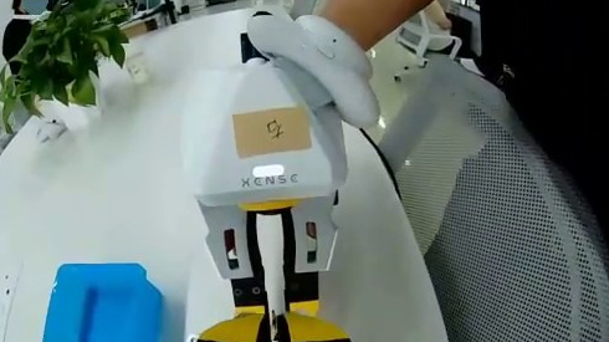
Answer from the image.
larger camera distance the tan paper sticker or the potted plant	The potted plant
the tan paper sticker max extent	25 mm
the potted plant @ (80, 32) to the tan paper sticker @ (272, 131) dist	563 mm
